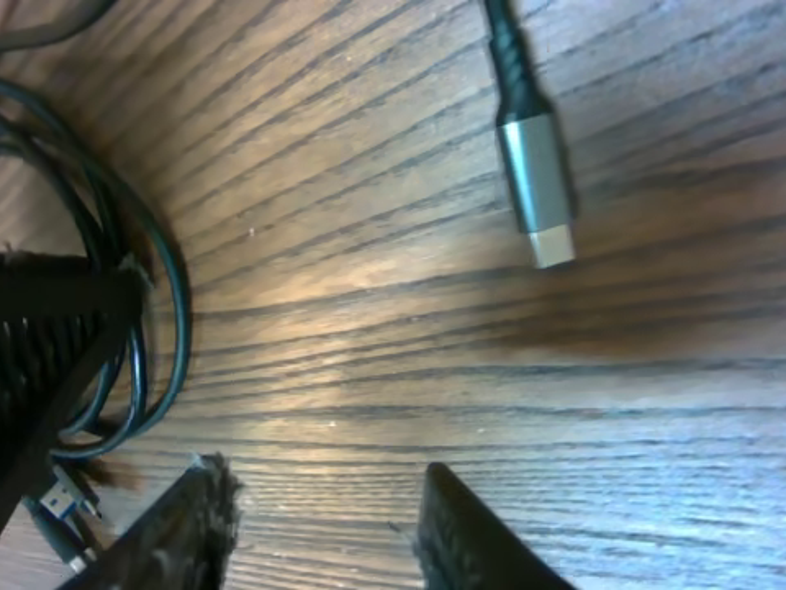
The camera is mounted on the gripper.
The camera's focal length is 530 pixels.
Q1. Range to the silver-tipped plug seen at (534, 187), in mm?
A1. 104 mm

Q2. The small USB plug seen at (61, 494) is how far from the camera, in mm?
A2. 208 mm

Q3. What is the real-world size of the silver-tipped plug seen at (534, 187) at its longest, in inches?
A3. 1.1 in

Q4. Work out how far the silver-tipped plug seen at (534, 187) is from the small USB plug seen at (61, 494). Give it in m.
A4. 0.206 m

